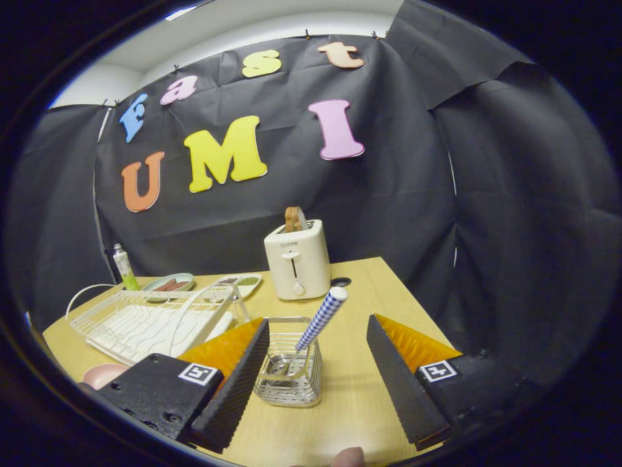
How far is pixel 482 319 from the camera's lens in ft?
1.614

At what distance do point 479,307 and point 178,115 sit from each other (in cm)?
156.0

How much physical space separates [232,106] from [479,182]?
0.979 metres

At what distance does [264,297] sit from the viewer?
0.480m

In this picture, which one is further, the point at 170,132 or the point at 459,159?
the point at 170,132

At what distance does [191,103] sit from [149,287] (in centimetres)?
91.5

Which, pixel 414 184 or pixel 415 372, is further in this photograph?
pixel 414 184

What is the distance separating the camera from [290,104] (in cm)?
66.7

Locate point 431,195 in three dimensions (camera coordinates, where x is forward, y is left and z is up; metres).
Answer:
(0.661, -0.436, 0.162)

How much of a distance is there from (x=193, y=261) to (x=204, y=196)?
12.31 inches

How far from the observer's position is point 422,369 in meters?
0.060

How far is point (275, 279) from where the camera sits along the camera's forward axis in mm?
430

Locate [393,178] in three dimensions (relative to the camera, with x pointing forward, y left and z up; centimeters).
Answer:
(67.7, -29.1, 22.5)

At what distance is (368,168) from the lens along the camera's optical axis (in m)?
0.683

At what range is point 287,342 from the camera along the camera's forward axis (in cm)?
28.7

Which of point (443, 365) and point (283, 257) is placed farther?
point (283, 257)

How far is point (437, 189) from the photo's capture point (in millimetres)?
650
